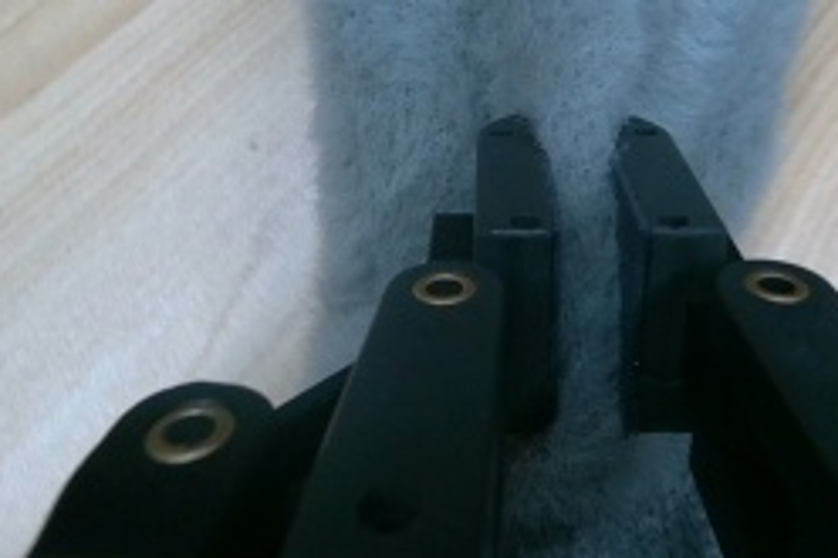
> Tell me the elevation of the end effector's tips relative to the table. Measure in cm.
4.3
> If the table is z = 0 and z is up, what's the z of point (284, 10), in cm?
0.0
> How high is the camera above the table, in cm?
14.4
